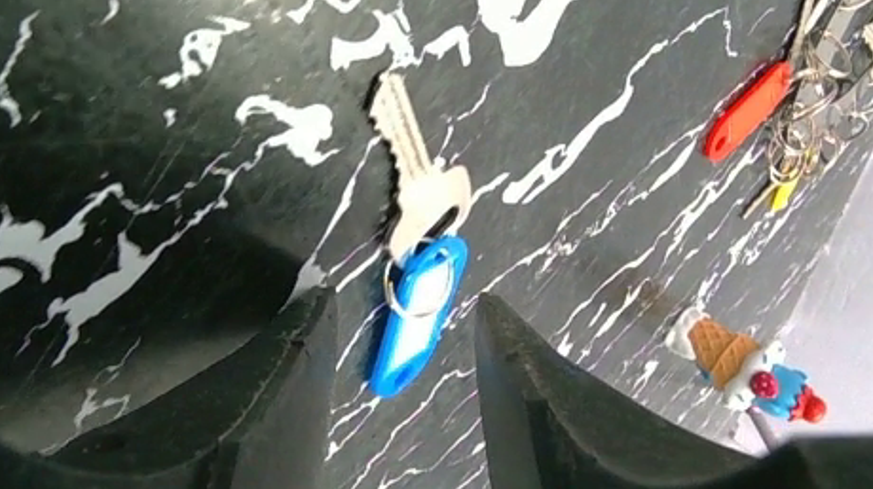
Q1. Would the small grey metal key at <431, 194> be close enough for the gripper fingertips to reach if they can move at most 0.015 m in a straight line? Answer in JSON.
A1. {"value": false}

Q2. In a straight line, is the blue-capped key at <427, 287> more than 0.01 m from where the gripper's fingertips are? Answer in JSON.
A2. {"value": true}

